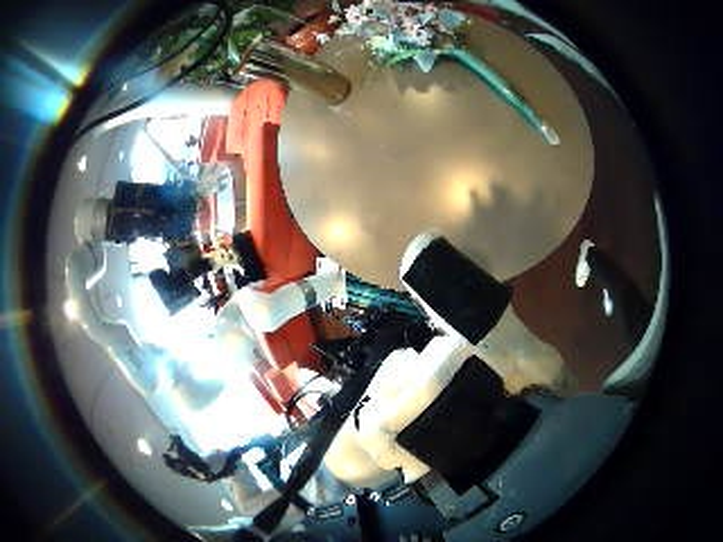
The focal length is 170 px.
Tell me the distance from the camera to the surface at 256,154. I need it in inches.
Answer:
33.1 inches
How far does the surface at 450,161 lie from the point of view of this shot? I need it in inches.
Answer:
10.3 inches
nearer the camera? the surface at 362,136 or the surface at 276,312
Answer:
The surface at 362,136
